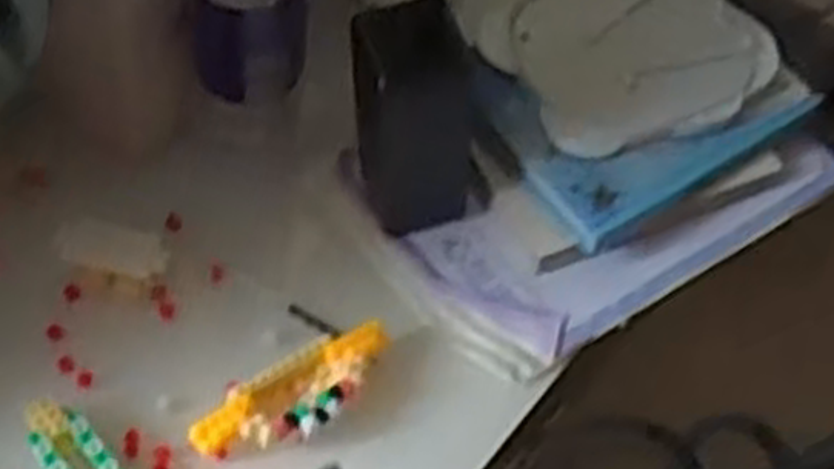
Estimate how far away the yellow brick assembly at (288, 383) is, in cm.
62.1
